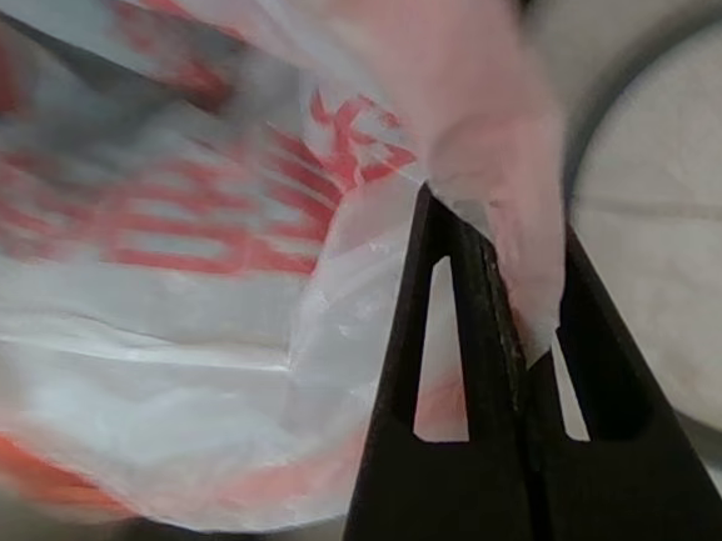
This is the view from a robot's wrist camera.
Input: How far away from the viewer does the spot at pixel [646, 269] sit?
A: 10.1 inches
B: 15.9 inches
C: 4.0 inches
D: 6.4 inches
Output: B
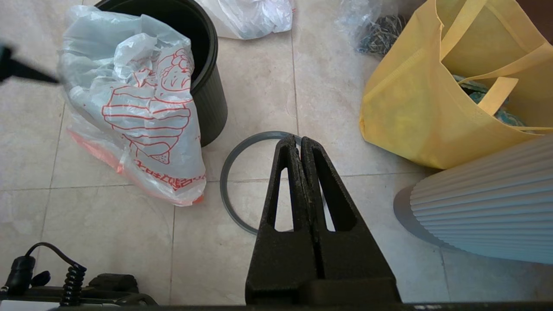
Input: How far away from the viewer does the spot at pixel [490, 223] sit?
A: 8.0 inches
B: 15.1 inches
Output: B
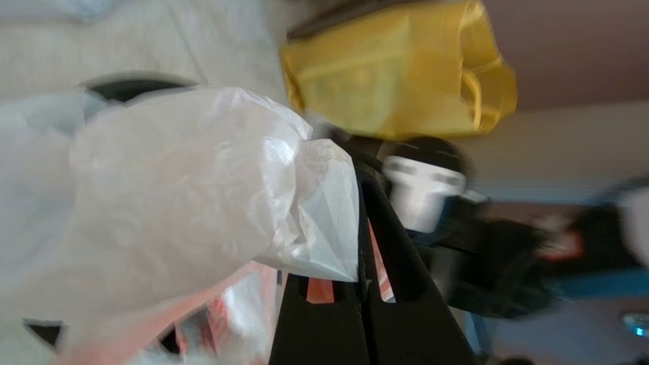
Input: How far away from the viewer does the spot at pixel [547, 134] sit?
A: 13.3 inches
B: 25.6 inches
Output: B
